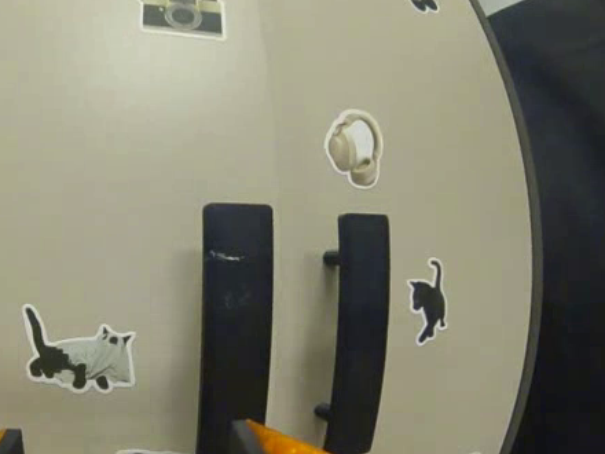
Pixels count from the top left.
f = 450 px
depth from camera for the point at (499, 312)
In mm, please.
340 mm

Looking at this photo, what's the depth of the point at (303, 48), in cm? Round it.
26 cm

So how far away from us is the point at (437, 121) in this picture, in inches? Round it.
13 in

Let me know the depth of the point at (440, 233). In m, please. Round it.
0.30 m

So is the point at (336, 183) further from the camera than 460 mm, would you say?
No

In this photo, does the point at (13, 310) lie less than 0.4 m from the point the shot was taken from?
Yes

